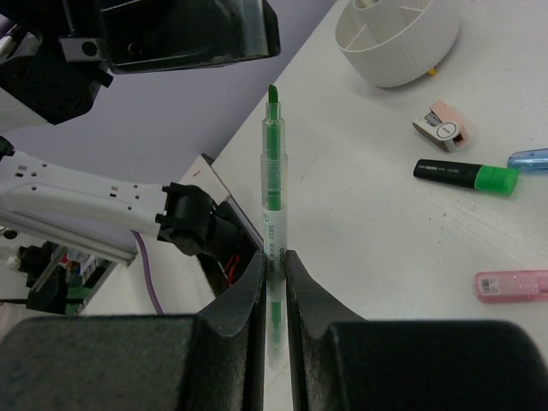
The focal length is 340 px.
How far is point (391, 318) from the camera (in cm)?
36.0
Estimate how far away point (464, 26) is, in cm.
45.0
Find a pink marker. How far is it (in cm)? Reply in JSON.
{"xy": [497, 286], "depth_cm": 29.7}
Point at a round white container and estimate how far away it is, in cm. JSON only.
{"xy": [392, 40], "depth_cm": 39.5}
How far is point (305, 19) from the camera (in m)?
0.715
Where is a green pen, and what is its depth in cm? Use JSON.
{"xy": [275, 157], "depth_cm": 11.9}
